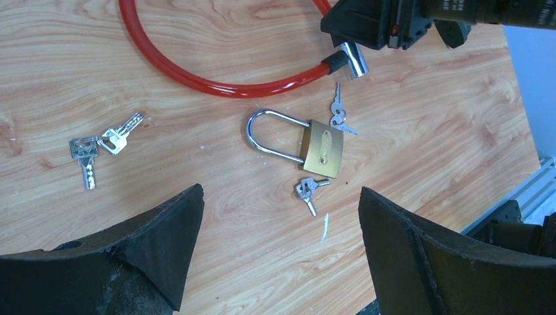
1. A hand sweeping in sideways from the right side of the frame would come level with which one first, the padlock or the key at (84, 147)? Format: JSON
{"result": "the padlock"}
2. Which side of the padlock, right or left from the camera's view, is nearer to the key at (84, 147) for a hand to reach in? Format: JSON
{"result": "left"}
